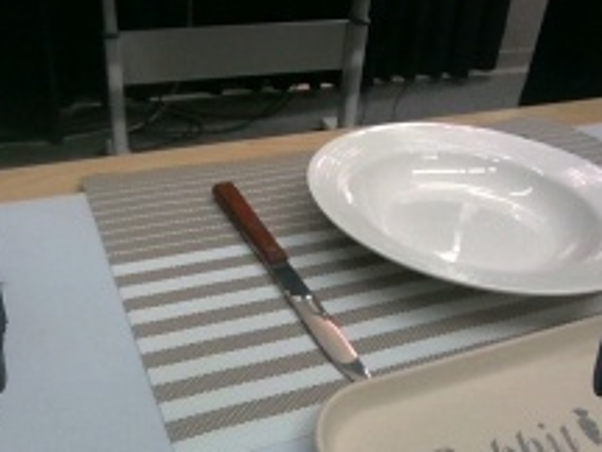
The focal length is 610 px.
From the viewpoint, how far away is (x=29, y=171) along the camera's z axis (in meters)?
0.48

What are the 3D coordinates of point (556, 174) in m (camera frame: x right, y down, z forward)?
(0.176, -0.035, 0.442)

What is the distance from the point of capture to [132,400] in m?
0.27

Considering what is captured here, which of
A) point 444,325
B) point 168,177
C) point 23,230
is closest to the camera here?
point 444,325

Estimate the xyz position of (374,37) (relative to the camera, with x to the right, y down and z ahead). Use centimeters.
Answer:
(28.3, -73.7, 244.7)

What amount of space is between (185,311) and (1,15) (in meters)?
1.51

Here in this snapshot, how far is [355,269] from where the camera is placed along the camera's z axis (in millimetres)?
367

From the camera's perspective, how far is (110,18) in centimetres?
156.2

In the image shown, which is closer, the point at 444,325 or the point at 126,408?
the point at 126,408

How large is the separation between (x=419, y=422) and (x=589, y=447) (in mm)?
72

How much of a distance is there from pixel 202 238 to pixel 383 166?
0.474 ft

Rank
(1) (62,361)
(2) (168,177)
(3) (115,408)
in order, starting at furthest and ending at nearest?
1. (2) (168,177)
2. (1) (62,361)
3. (3) (115,408)

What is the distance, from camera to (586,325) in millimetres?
323

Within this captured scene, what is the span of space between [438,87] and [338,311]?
2449 millimetres

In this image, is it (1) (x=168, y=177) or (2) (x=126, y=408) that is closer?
(2) (x=126, y=408)

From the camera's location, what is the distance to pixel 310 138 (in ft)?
1.92

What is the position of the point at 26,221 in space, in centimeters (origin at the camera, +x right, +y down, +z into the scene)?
(-18.1, -0.3, 38.4)

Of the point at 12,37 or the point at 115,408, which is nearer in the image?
the point at 115,408

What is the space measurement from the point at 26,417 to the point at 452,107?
237.7 centimetres

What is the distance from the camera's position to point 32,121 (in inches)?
65.20

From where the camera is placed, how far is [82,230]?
381 mm

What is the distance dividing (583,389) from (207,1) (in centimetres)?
188.8

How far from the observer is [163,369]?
28.2 centimetres
